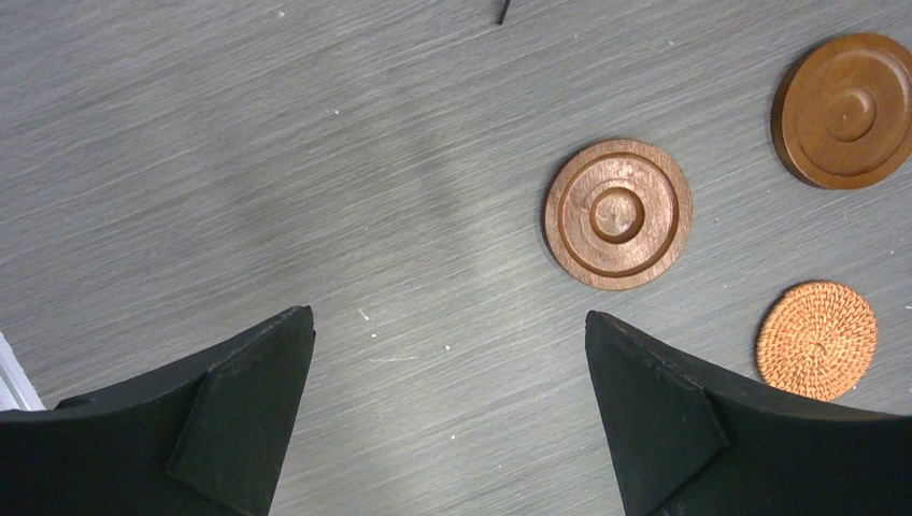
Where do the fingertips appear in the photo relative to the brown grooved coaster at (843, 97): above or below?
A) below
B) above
A
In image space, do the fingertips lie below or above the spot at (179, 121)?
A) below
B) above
A
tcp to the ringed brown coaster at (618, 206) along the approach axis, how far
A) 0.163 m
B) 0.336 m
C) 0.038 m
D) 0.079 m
A
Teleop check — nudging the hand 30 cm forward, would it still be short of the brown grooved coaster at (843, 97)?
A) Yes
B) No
B
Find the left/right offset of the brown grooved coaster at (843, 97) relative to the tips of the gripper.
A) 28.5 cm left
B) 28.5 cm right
B
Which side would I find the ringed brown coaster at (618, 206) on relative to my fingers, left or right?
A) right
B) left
A
